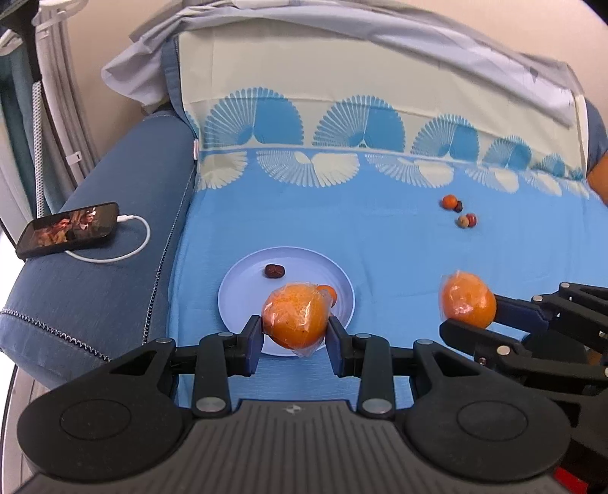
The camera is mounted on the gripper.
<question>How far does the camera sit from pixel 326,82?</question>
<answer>About 0.639 meters from the camera.</answer>
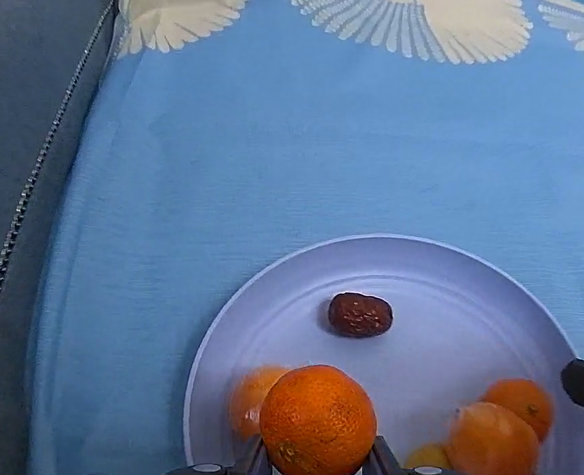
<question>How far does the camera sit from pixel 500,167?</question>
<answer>About 0.349 meters from the camera.</answer>
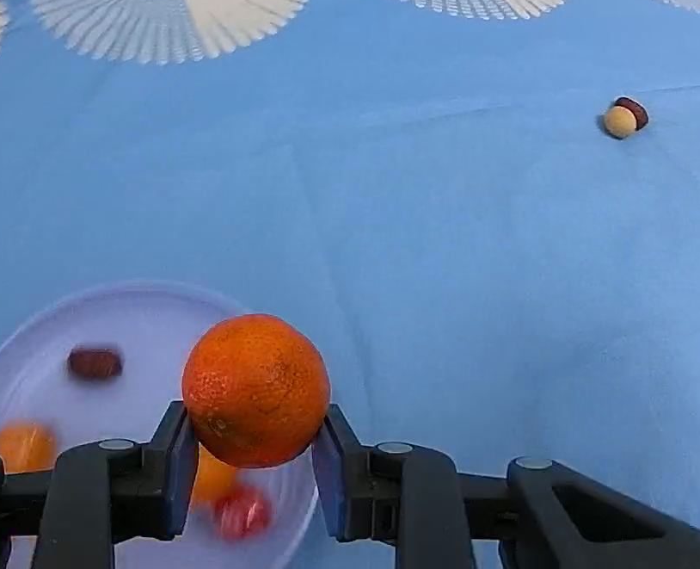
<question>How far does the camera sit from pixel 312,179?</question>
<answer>About 0.449 meters from the camera.</answer>
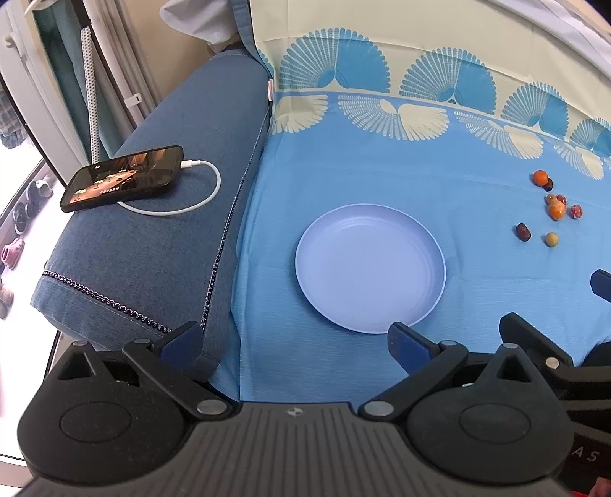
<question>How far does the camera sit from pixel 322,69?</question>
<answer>About 0.561 meters from the camera.</answer>
